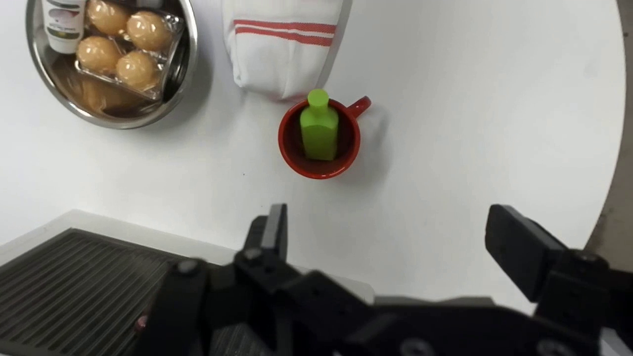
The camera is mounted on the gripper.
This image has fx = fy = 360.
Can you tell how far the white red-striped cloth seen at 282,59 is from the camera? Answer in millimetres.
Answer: Approximately 418 mm.
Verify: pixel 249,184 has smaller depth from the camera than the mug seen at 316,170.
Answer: No.
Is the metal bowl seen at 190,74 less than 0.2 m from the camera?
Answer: No.
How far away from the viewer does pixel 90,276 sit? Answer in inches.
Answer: Approximately 16.9 in.
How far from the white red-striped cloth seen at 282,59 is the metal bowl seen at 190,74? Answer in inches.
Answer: Approximately 4.2 in.
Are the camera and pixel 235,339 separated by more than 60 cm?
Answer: No.
